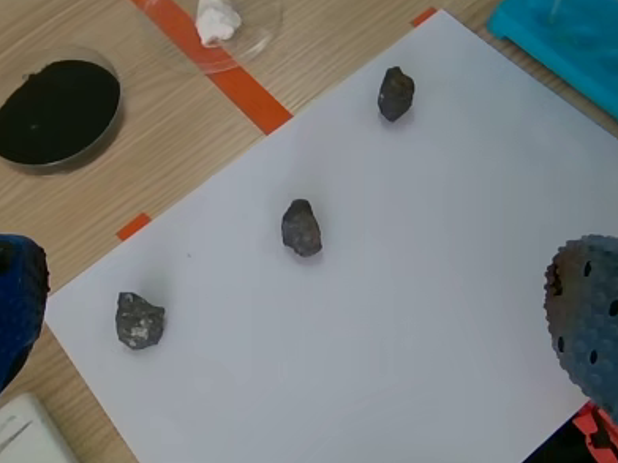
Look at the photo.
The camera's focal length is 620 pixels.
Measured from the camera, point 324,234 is 13.0 inches away.
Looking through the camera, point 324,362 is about 11.8 inches away.
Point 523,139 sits 13.9 inches from the camera.
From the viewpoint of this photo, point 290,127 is 14.2 inches away.
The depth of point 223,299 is 12.4 inches.
